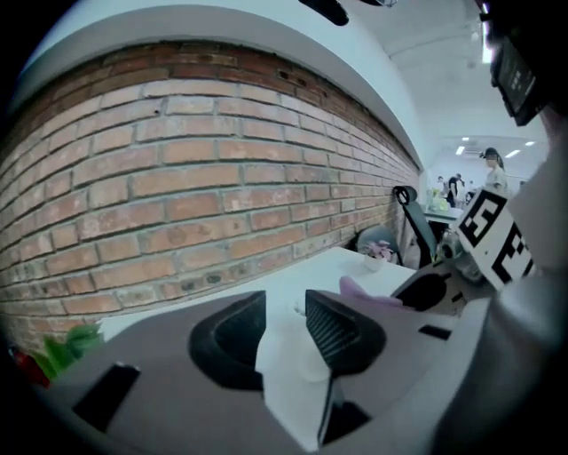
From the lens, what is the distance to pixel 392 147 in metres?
0.831

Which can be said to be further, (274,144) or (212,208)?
(274,144)

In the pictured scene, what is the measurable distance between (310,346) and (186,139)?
43.8 cm

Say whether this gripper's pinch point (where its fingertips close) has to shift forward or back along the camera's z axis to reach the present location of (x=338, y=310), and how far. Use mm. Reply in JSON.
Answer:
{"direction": "back", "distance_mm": 51}

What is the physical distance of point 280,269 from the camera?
15.15 inches

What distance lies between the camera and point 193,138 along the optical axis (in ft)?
0.718

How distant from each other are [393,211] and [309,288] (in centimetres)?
110.6

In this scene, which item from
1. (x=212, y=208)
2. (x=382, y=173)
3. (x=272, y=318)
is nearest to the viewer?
(x=272, y=318)

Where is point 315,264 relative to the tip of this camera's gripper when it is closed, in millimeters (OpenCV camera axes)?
(87, 67, 289)

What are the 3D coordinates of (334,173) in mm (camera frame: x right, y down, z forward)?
(181, -193, 457)

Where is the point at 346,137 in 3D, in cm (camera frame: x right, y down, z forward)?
(26.2, -37.8, 47.7)

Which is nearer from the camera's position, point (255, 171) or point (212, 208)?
point (212, 208)

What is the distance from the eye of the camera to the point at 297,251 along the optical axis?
0.411m

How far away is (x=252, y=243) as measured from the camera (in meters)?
0.327

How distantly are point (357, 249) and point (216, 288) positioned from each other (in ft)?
1.681

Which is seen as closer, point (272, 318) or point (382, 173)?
point (272, 318)

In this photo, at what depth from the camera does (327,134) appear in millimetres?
416

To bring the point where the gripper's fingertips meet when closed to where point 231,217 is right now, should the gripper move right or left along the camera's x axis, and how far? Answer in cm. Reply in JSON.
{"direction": "left", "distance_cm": 13.0}

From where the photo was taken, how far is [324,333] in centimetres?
6.6

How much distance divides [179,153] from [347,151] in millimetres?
577

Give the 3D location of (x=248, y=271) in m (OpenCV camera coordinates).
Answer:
(-0.096, 0.119, 0.329)

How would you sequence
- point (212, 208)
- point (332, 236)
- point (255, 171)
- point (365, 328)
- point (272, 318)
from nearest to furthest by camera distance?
point (365, 328), point (272, 318), point (212, 208), point (255, 171), point (332, 236)

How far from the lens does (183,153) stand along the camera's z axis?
21.4 cm

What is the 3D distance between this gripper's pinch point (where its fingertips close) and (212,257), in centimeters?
24.1

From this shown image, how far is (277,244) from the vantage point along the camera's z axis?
367 mm

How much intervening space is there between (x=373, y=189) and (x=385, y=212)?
29.6 centimetres

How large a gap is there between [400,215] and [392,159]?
0.608m
